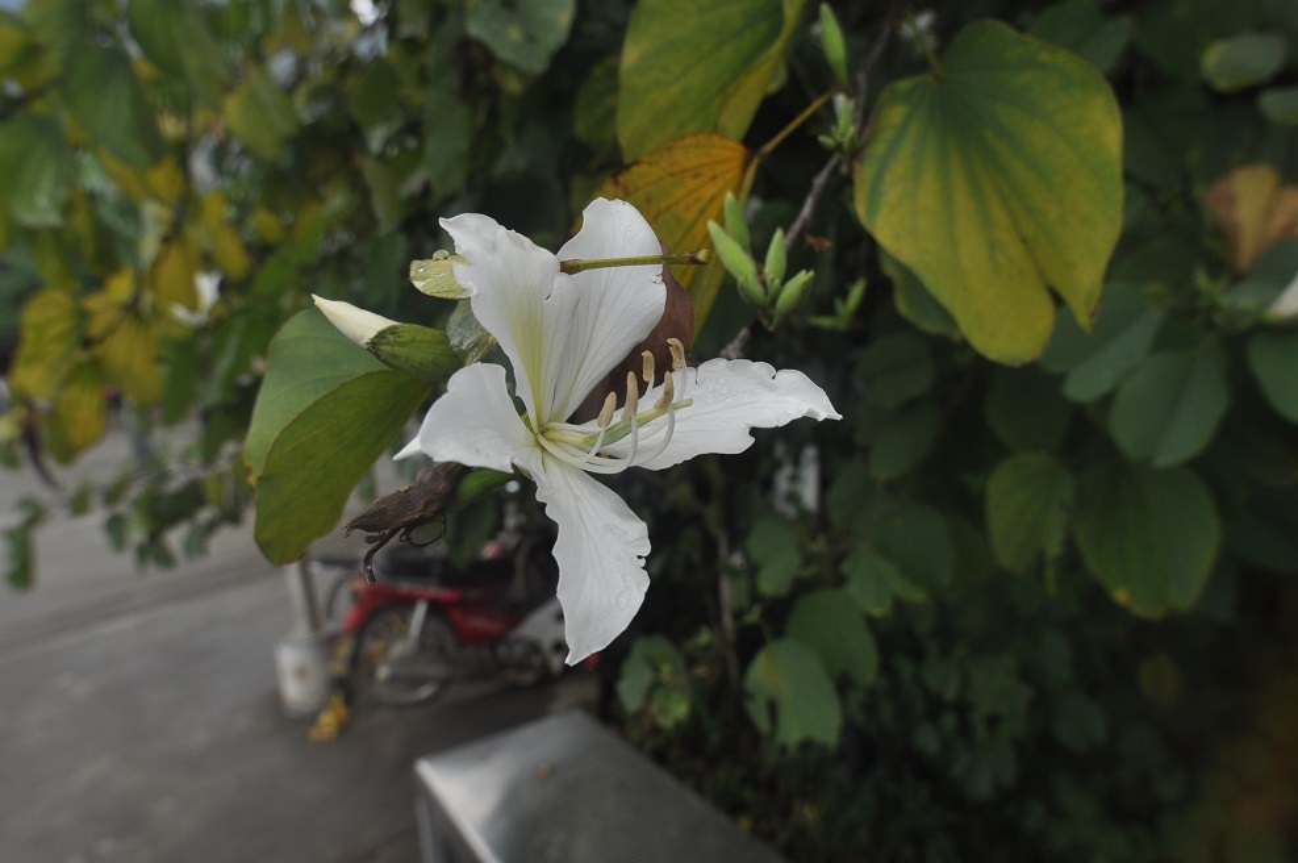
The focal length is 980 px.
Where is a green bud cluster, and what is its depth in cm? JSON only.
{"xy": [747, 272], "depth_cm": 23.3}
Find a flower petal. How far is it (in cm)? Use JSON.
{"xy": [727, 409], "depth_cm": 20.2}
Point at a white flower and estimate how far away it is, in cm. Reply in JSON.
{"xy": [564, 372], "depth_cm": 21.5}
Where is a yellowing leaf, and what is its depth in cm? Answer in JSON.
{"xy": [1000, 184], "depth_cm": 28.1}
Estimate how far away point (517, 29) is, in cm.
38.4
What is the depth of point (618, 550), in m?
0.196
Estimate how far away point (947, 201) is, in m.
0.276
